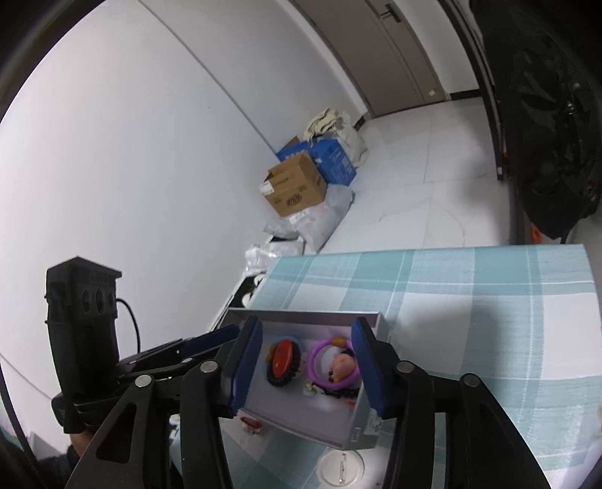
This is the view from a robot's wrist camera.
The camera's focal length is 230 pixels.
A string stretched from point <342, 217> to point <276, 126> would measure 73.2 cm.
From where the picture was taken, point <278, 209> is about 117.2 cm away.
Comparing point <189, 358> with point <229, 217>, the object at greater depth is point <229, 217>.
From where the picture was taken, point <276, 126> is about 126.1 cm away.
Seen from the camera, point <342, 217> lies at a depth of 112.3 cm.
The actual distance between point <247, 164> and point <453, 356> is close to 122.0 cm.
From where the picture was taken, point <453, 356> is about 14.9 cm away.
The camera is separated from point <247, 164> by 112.5 cm.
